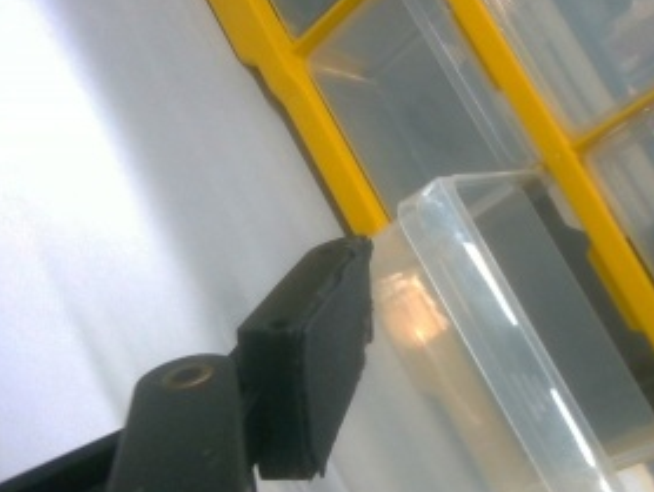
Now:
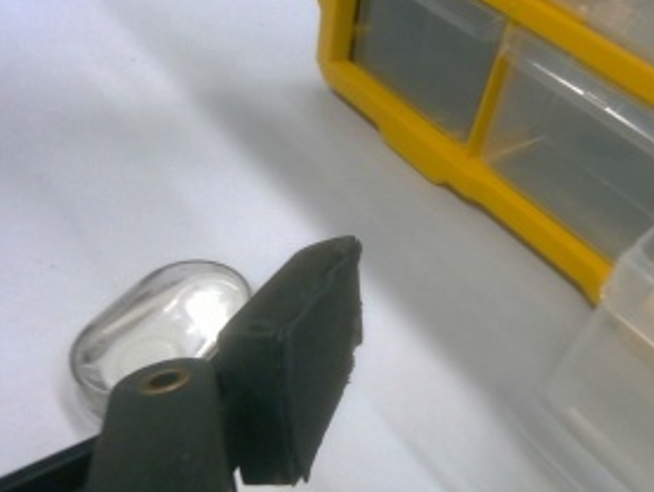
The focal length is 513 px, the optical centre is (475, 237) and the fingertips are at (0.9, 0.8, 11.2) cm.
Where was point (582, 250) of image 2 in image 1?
[368, 196]
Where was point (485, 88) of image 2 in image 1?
out of view
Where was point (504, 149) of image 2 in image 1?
[333, 68]
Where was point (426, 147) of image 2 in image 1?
[250, 18]
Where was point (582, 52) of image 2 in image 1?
[461, 10]
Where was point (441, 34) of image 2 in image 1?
out of view
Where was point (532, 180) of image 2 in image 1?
[351, 110]
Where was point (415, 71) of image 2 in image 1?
out of view
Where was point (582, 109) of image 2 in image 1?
[436, 58]
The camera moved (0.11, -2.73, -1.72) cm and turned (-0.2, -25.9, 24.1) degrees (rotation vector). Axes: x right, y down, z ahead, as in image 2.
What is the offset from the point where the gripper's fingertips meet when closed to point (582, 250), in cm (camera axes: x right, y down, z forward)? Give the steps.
Same point in image 1: (368, 196)
Lens distortion: small
Corrected for the turn = (368, 196) rotated by (0.2, 25.9, -24.1) degrees = (589, 193)
Parallax in y = 193 - 250 = -57 px
Pixels from centre = 193 - 237 = -44 px
Depth = (focal length * move down - pixels from centre * move ahead) / parallax = (513 * (-2.73) - (-44) * (-1.72)) / (-57) = (-1400.49 - 75.68) / (-57) = -1476.17 / (-57) = 25.9 cm
Right of the camera = (x - centre x) * depth / focal length = (582 - 475) * 25.9 / 513 = 5.4 cm
Down from the camera = (y - centre y) * depth / focal length = (250 - 237) * 25.9 / 513 = 0.7 cm
From the fingertips = (right, down, depth) - fingertips = (5.4, 0.7, 25.9) - (0.9, 0.8, 11.2) = (4.5, -0.1, 14.7) cm
If I closed now, would that point be between the fingertips? no
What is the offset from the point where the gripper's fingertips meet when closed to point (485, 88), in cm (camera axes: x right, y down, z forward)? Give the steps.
Same point in image 1: out of view, so can't triangulate
Depth by eye ≈ 27.7 cm
Right of the camera = (x - centre x) * depth / focal length = (485 - 475) * 27.7 / 513 = 0.5 cm
Down from the camera = (y - centre y) * depth / focal length = (88 - 237) * 27.7 / 513 = -8.0 cm
From the fingertips = (right, down, depth) - fingertips = (0.5, -8.0, 27.7) - (0.9, 0.8, 11.2) = (-0.4, -8.8, 16.5) cm
If I closed now, would that point be between the fingertips? no
